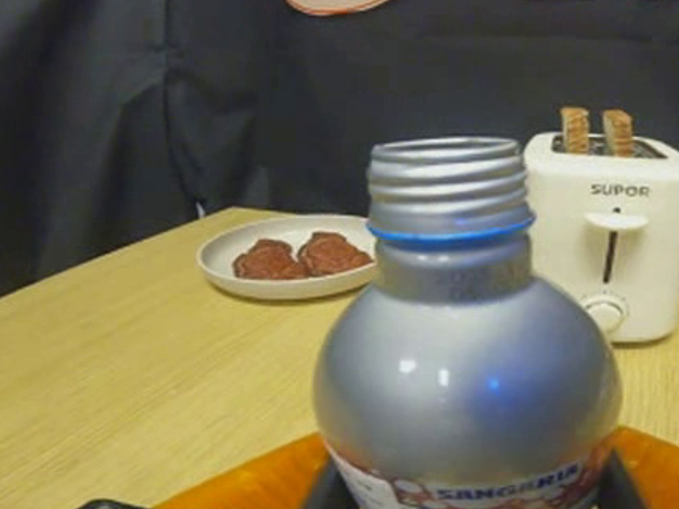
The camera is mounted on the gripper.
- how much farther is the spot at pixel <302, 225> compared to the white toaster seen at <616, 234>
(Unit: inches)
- ~10.9 inches
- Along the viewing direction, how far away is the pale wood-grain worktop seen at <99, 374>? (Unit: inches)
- ~13.9 inches
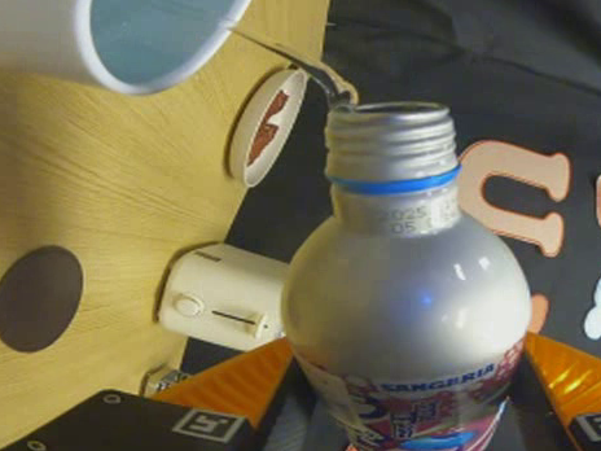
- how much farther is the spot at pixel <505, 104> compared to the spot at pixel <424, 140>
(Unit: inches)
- ~26.4 inches
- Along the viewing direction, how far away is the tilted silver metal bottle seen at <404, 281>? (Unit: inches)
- ~3.5 inches
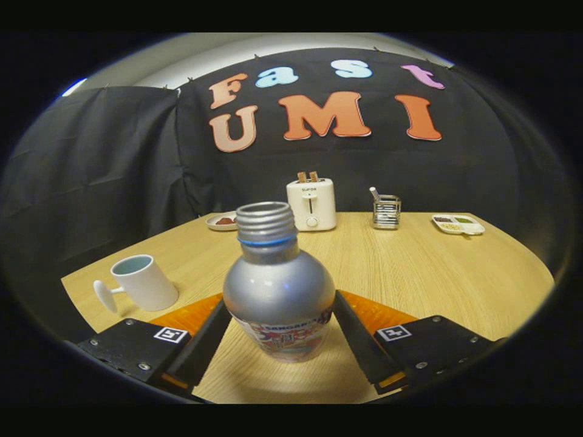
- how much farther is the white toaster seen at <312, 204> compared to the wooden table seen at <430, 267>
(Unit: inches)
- ~10.1 inches
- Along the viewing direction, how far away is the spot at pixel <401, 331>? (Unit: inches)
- ~2.7 inches
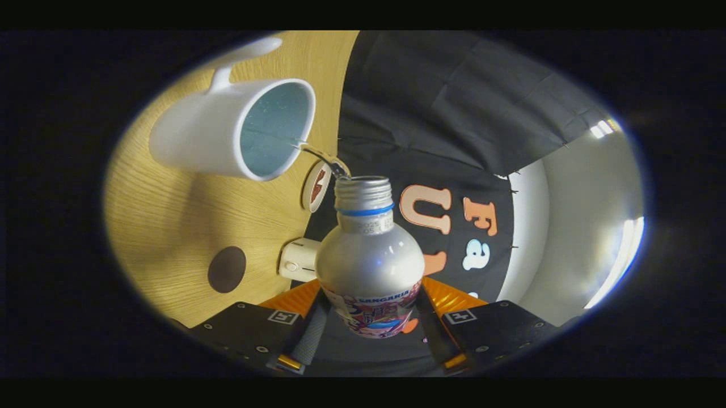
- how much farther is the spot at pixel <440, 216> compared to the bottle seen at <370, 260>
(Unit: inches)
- ~28.4 inches
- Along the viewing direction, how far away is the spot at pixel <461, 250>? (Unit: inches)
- ~31.8 inches
